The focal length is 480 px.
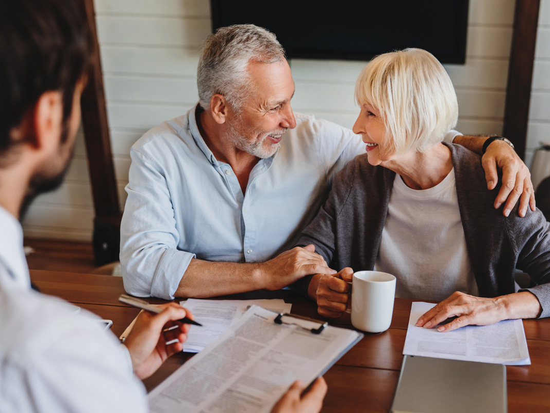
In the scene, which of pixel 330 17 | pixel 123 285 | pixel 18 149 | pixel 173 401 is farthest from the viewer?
pixel 330 17

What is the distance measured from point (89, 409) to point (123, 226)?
3.04 ft

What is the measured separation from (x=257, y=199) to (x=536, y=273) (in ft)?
2.63

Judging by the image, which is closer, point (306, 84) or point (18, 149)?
point (18, 149)

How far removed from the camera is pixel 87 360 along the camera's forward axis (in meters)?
0.47

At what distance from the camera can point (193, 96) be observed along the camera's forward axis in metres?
2.89

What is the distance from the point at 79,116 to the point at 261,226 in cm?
92

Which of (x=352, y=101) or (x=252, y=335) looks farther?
(x=352, y=101)

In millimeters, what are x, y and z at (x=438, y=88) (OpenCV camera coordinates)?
(425, -305, 1232)

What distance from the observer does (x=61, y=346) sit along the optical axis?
45cm

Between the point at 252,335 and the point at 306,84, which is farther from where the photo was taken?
the point at 306,84

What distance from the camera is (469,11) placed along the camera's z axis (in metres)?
2.48

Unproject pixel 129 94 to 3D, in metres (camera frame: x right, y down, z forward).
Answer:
(-0.90, -0.69, 2.97)

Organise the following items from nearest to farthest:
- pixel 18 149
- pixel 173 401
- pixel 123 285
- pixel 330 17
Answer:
1. pixel 18 149
2. pixel 173 401
3. pixel 123 285
4. pixel 330 17

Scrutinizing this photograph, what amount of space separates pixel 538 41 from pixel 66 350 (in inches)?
107

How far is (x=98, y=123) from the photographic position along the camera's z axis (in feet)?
9.76

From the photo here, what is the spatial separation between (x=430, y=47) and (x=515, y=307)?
1854 millimetres

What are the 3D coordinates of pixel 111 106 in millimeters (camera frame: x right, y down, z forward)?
(-1021, -624, 3010)

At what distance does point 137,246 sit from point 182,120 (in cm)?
45

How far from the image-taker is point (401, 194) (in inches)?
54.0

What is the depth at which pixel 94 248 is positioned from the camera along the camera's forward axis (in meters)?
3.00

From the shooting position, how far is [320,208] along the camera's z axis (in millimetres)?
1587

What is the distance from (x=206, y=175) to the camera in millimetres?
1475
